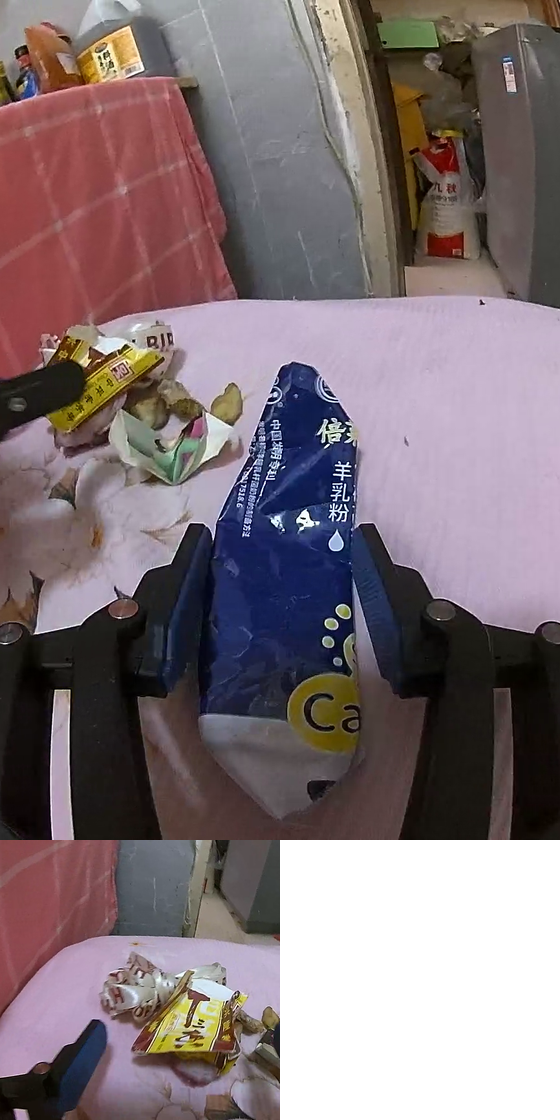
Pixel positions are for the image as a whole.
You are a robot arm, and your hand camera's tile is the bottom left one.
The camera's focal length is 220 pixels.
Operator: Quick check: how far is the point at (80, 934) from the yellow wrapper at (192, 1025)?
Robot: 28.3 cm.
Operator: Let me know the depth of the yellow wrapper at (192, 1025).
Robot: 12.6 cm.
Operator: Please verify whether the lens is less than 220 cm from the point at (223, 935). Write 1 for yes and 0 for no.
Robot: 1
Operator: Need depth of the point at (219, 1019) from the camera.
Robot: 12.5 cm.
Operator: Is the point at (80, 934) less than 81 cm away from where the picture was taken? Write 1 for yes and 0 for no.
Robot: 1
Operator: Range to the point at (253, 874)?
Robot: 90.5 cm.
